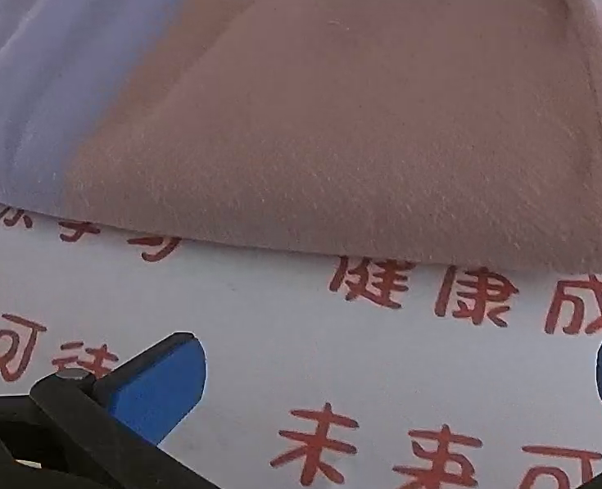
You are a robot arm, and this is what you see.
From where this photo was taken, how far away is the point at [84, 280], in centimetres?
It's about 22.9 centimetres away.
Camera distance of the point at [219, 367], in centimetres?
20.0 centimetres or so.
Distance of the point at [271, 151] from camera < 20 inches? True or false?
true
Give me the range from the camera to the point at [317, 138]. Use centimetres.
The camera is 21.1 centimetres from the point at [317, 138].
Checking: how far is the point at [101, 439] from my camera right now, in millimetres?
Roughly 77 millimetres.
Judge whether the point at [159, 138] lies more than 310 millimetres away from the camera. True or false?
false
